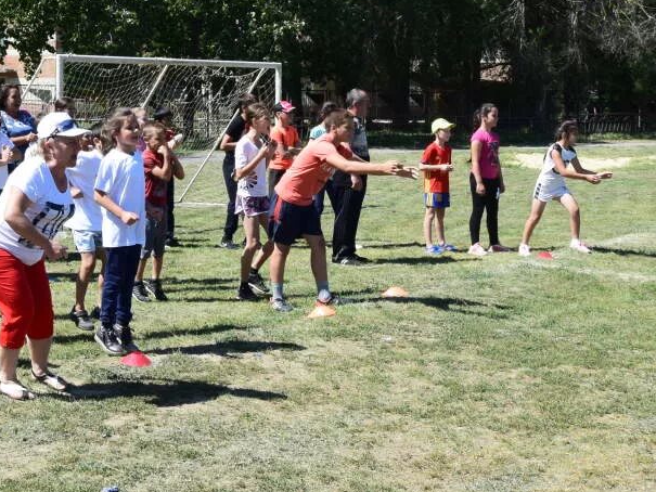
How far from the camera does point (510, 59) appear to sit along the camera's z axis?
167ft

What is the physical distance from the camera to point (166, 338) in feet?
32.9

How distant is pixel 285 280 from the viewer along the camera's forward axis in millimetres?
13385

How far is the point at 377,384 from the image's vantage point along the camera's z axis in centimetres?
891

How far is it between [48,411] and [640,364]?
4269 mm

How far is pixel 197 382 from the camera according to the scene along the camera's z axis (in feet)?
28.4

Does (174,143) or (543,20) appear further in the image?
(543,20)

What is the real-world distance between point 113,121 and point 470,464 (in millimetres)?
3827

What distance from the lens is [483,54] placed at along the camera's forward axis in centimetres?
5254

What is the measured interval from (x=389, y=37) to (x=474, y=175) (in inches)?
1306

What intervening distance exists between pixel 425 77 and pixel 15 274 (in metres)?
47.2

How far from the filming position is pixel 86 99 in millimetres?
23061

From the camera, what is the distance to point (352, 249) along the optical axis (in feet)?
48.6

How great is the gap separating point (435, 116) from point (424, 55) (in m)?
7.27

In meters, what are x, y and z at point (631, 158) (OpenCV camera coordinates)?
(7.89, -2.37, 36.87)

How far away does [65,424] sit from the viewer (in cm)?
745

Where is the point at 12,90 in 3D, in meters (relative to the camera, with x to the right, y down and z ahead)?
(-2.72, -1.33, 11.28)

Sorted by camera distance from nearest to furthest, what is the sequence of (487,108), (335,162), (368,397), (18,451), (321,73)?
(18,451)
(368,397)
(335,162)
(487,108)
(321,73)

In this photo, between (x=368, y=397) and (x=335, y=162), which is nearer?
(x=368, y=397)

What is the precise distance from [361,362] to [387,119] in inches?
1762

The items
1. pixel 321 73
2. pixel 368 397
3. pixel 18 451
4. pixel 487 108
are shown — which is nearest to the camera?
pixel 18 451

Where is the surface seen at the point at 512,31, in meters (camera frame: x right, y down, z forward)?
(6.64, -7.83, 49.69)

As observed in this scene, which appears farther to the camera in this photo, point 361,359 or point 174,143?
point 174,143
